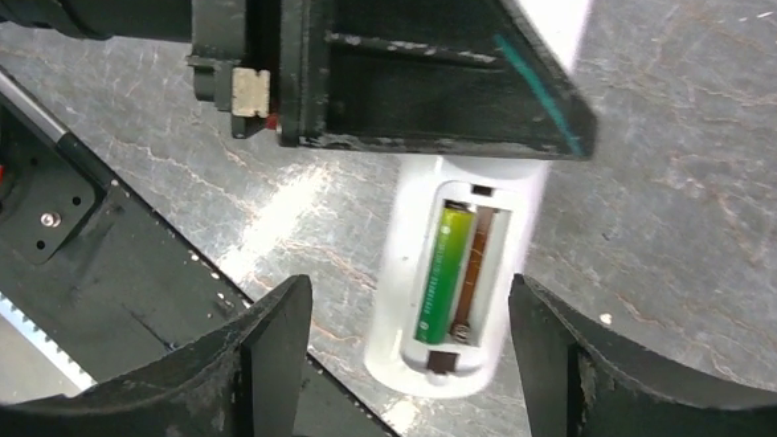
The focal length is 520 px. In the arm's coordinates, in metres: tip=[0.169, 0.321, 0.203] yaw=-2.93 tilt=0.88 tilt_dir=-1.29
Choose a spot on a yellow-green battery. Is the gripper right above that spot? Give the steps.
Yellow-green battery: at (454, 224)
Spot straight below the gripper: (410, 284)
Gap right in the picture ≈ 0.014 m
Gap up in the picture ≈ 0.018 m
Picture right, in the arm's axes = (cos(yaw), sin(yaw)) = (cos(-2.93), sin(-2.93)) = (-0.978, -0.210)
Picture up, in the arm's axes = (-sin(yaw), cos(yaw)) = (0.210, -0.978)
Move = gap right × picture right + gap up × picture up = 0.014 × (-0.978, -0.210) + 0.018 × (0.210, -0.978) = (-0.010, -0.021) m
New position = tip + move = (0.169, 0.321) + (-0.010, -0.021) = (0.159, 0.300) m
Distance to move = √((-0.010)² + (-0.021)²) = 0.023 m
Lined up (within 0.02 m)? 0.023 ≥ 0.02, so no
